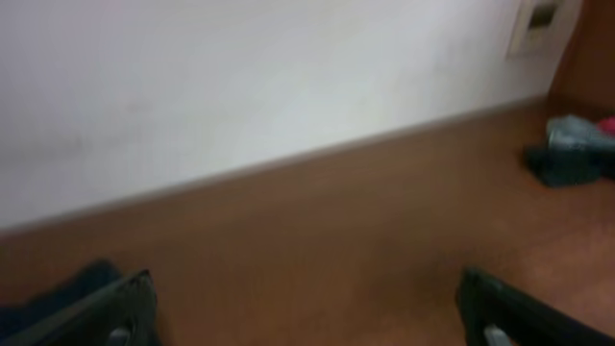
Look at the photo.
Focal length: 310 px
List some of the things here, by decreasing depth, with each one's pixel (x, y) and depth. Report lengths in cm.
1. white wall switch: [535, 18], 77.2 cm
2. dark gray cloth: [554, 167], 56.7 cm
3. dark blue cloth: [109, 278], 41.7 cm

